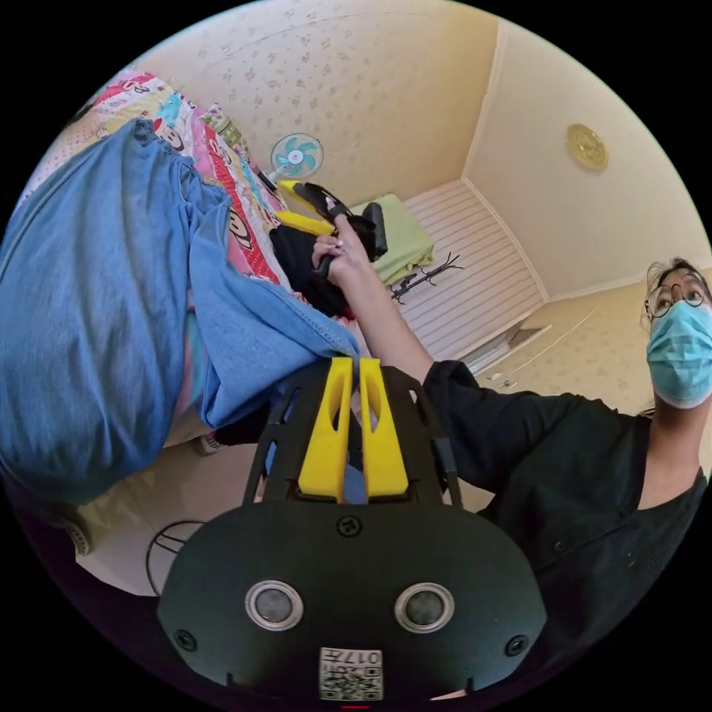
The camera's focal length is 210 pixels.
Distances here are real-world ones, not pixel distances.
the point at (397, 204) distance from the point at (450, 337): 6 feet
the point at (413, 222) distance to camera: 7 feet
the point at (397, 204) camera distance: 7 feet
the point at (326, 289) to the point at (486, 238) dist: 9 feet
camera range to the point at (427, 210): 8 feet
